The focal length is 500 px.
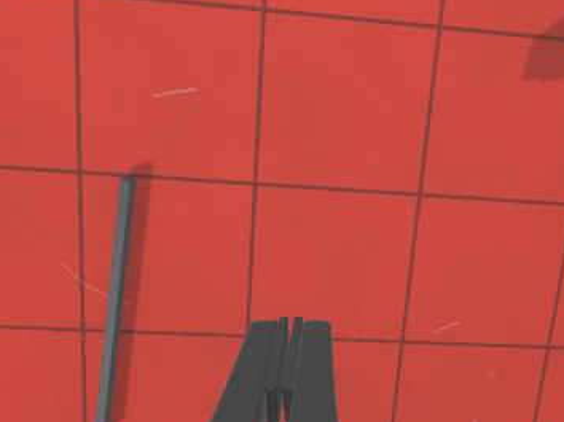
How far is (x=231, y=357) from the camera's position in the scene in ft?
0.456

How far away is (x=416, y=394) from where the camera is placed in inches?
5.49

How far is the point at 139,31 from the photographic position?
0.116 meters

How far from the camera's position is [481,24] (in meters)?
0.110

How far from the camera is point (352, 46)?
0.372 feet

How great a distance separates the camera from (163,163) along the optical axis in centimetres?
12.4

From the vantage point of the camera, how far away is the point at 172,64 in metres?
0.117

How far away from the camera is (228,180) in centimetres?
12.5

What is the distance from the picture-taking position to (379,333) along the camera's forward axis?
0.442 feet
